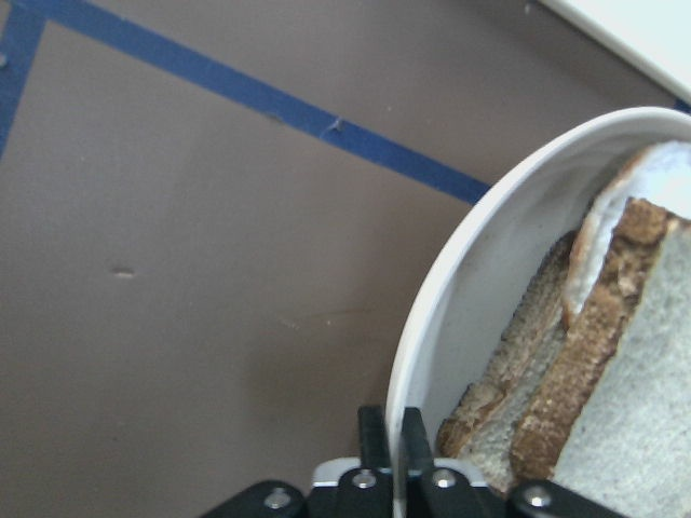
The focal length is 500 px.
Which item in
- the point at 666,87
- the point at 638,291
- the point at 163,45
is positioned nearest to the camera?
the point at 638,291

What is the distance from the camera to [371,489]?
110 mm

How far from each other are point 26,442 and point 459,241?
165 mm

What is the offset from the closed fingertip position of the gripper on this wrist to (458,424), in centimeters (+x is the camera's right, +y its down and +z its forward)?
(2.4, -0.3, 0.6)

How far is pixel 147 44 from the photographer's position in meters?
0.167

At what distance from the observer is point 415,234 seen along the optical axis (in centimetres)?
20.2

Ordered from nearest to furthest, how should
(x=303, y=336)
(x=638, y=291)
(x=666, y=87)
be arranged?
(x=638, y=291) → (x=303, y=336) → (x=666, y=87)

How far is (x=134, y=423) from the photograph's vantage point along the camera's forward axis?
0.184 metres

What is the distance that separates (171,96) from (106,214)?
0.152 feet

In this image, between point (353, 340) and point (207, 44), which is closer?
point (207, 44)

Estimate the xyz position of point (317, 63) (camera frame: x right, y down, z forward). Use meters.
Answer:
(-0.012, -0.071, 0.182)

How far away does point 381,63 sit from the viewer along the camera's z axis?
0.188 metres

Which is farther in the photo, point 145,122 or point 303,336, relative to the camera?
point 303,336

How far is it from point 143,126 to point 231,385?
3.92 inches

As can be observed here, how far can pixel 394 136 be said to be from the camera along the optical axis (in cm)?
19.4

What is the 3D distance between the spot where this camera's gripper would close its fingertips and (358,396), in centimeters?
4.6

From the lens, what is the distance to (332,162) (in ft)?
0.620

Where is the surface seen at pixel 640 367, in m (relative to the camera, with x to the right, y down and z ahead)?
(0.093, 0.035, 0.159)

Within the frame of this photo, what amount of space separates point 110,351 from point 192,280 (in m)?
0.038

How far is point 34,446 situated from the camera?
176 mm

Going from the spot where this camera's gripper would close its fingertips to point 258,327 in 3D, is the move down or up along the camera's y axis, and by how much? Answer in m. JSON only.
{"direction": "up", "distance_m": 0.032}

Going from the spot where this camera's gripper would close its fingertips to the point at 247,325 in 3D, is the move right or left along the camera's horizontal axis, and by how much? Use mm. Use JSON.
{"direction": "left", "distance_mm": 51}

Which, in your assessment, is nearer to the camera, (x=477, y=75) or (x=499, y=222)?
(x=499, y=222)

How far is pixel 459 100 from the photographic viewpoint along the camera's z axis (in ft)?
0.650

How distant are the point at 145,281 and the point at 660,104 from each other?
0.229m

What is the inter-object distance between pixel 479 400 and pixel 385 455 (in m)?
0.054

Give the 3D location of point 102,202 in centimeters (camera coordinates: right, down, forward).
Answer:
(-8.5, -1.9, 17.1)
